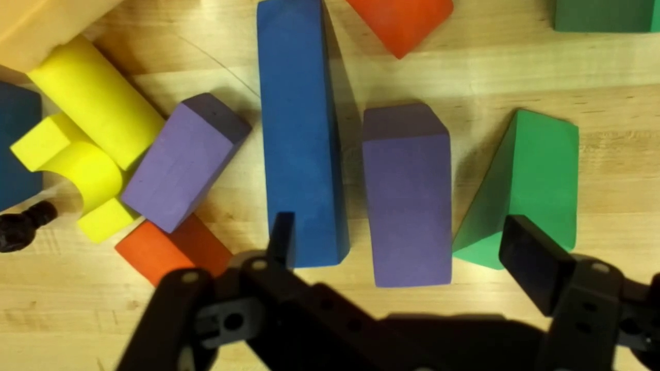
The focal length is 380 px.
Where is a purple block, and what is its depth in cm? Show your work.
Pixel: (406, 151)
Edges: (367, 198), (451, 192)
Span in the image = √((451 - 367)² + (198 - 192)²) = 84 px
Real span ≈ 3.6 cm
Distance = focal length · real span / span in the image = 380 · 3.6 / 84 = 16.3 cm
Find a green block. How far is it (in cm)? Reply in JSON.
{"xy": [528, 187], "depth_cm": 19.7}
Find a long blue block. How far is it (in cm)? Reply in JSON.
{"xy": [301, 134], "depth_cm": 20.0}
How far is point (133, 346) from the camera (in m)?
0.081
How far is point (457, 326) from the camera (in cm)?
9.1
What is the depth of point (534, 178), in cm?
19.9
